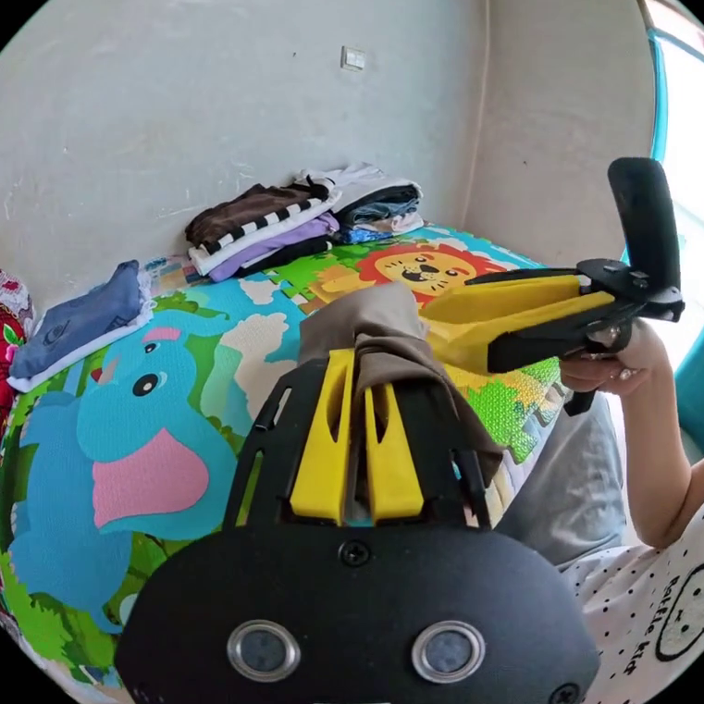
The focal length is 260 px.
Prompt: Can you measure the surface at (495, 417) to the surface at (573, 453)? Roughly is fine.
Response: 278 mm.

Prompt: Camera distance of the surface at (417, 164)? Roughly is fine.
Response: 1225 mm.

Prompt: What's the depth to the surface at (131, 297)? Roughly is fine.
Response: 493 mm.

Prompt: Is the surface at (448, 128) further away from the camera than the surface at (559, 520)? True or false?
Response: True.

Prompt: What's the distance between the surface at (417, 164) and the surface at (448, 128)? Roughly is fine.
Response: 380 mm.

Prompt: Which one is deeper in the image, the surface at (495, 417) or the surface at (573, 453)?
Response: The surface at (573, 453).

